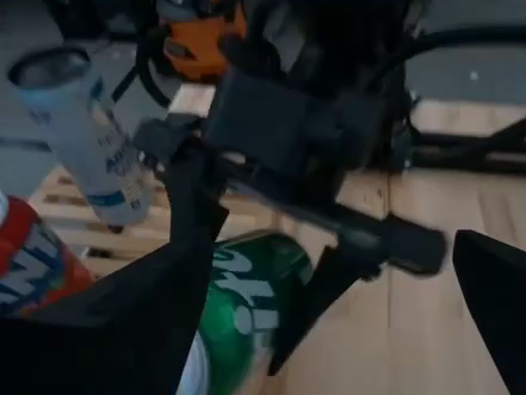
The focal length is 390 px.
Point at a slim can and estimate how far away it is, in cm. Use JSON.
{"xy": [55, 78], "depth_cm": 26.6}
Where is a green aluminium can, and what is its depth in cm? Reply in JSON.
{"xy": [261, 263], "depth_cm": 18.2}
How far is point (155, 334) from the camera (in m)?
0.07
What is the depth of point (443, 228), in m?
0.56
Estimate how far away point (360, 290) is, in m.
0.50
